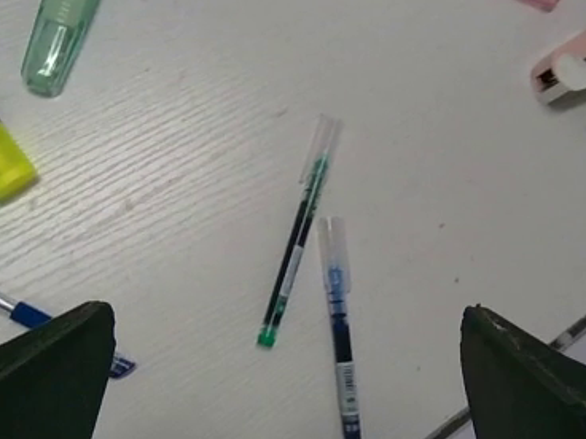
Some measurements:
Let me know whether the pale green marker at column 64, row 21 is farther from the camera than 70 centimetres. No.
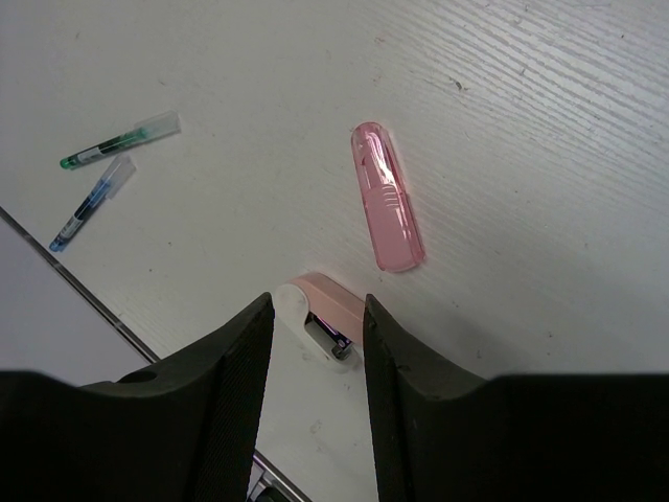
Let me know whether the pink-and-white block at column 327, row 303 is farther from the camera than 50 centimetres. No.
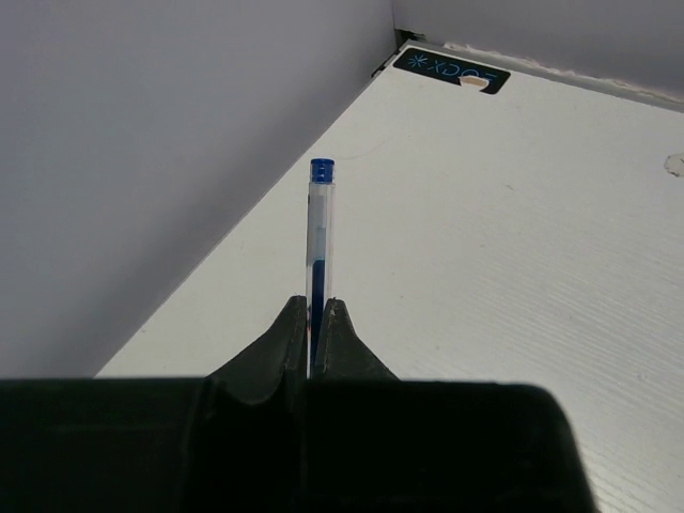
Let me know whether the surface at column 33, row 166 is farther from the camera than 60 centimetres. No.
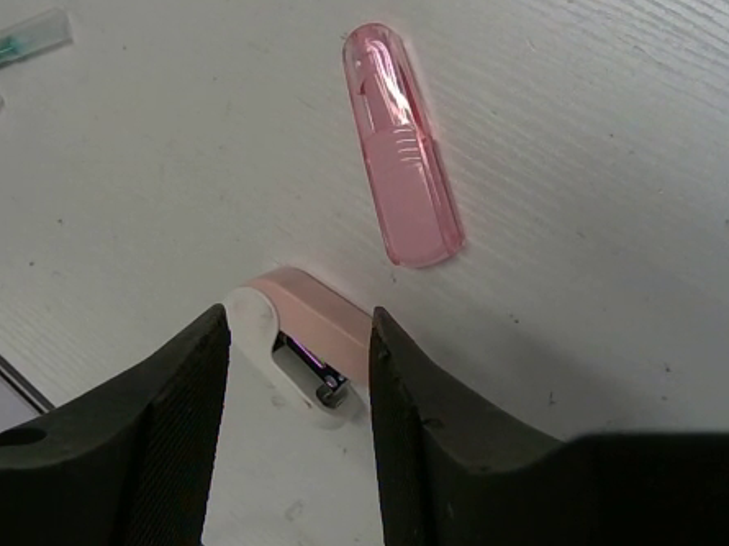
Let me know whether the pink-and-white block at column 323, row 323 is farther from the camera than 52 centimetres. No.
